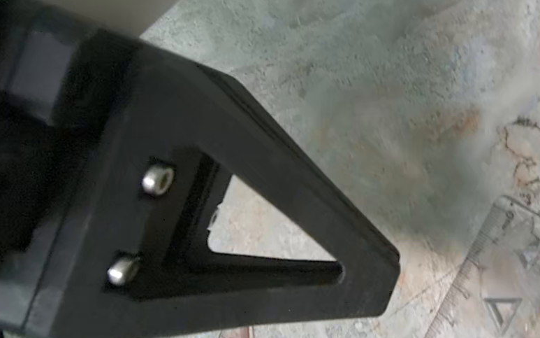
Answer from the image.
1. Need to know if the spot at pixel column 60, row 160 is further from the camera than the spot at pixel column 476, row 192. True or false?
false
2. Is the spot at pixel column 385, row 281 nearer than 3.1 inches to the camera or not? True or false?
false
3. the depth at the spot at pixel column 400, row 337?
Depth: 6 inches.
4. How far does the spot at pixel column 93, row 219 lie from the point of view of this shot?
5 inches.
